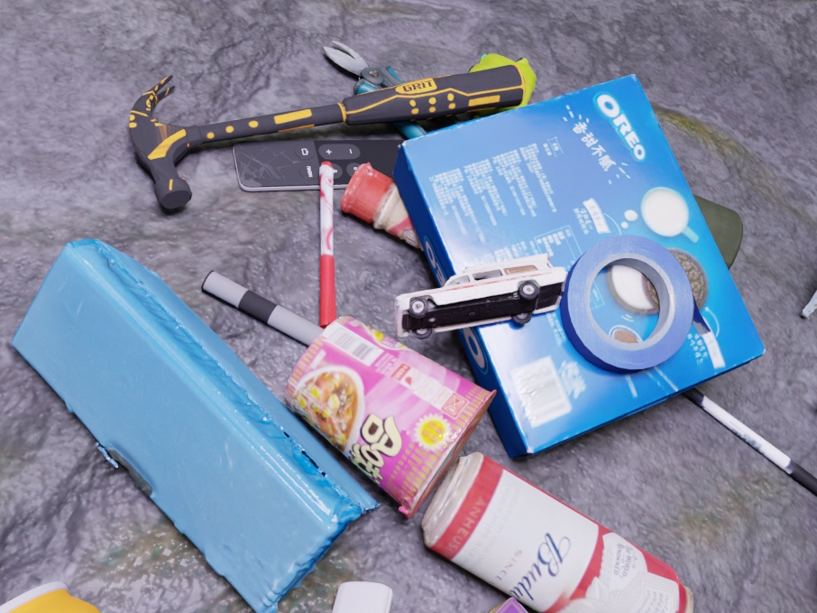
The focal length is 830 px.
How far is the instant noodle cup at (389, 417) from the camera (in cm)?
52.9
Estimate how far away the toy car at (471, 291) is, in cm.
54.0
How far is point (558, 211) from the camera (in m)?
0.58
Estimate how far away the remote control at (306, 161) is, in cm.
66.5
